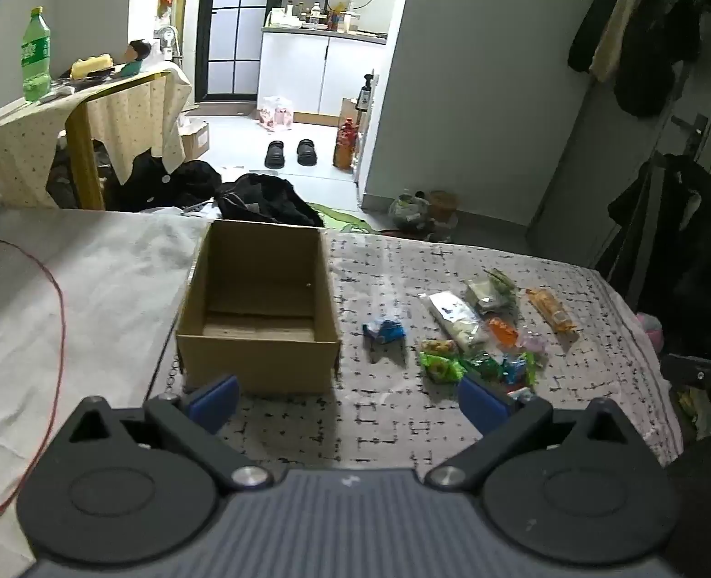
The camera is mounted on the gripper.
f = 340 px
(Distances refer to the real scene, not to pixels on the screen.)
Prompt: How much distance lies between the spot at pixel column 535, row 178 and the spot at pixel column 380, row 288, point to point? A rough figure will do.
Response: About 139 centimeters.

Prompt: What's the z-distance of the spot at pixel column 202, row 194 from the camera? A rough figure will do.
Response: About 133 centimeters.

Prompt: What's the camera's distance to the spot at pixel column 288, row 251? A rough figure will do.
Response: About 46 centimeters.

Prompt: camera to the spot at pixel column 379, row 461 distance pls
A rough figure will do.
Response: About 32 centimeters.

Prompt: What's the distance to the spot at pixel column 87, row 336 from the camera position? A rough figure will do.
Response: About 36 centimeters.

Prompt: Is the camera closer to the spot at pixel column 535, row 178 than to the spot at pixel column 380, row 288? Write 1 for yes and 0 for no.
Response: 0

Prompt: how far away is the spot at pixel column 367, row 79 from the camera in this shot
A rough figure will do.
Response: About 145 centimeters.

